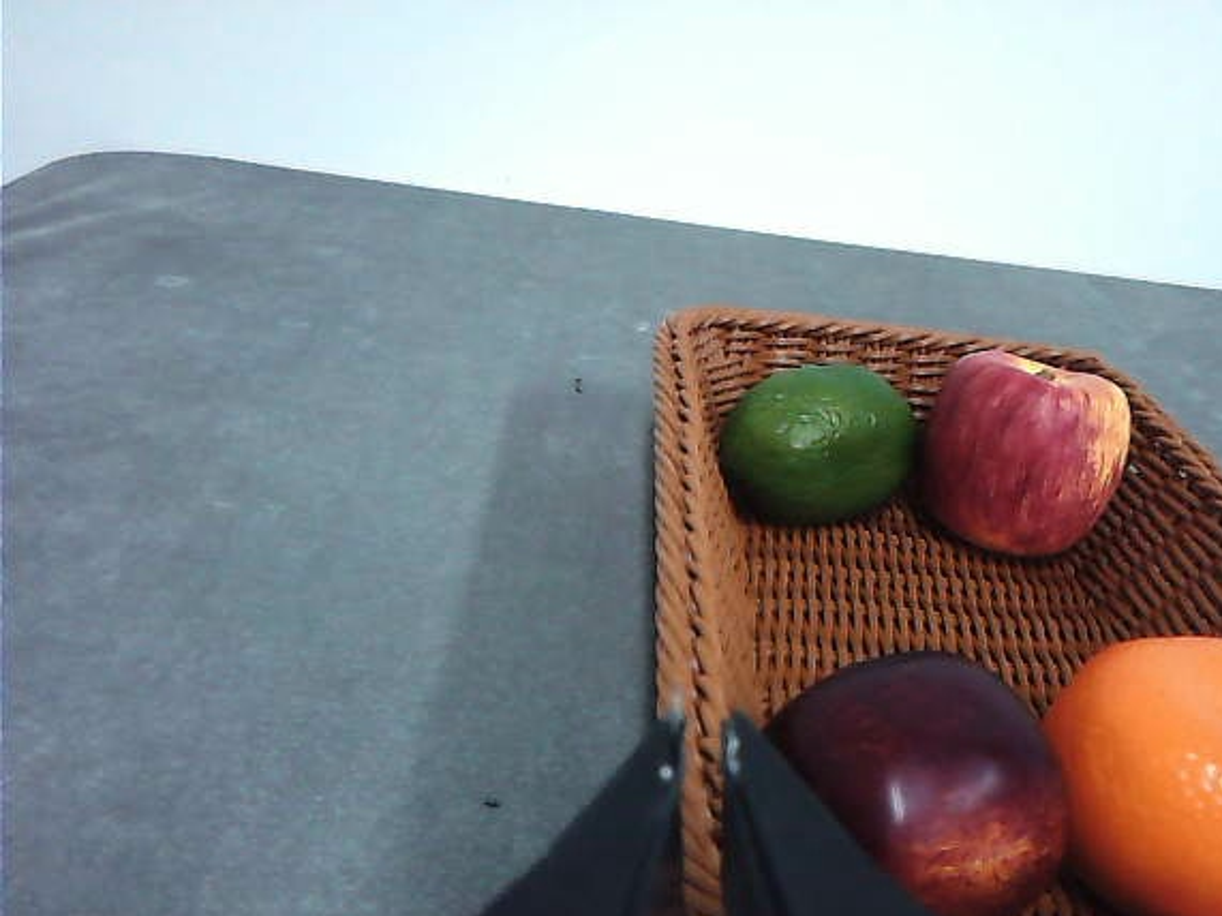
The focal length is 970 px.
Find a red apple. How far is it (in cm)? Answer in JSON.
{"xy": [1024, 459], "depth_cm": 33.2}
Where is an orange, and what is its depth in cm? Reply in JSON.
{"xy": [1214, 765], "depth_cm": 20.8}
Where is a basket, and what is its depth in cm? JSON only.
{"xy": [762, 604], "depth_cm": 32.3}
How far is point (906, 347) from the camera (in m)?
0.41
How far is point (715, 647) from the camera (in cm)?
22.0
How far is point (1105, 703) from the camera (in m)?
0.23
